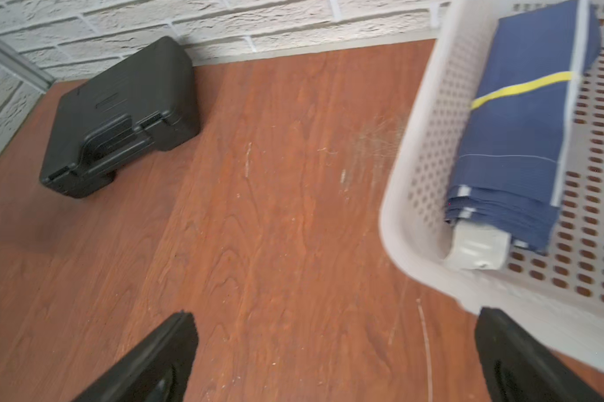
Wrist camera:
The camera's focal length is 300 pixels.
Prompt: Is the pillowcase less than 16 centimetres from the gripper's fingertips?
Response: no

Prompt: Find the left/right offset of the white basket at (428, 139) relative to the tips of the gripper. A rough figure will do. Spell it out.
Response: right: seven centimetres

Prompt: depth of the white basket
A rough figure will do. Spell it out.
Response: twenty-four centimetres

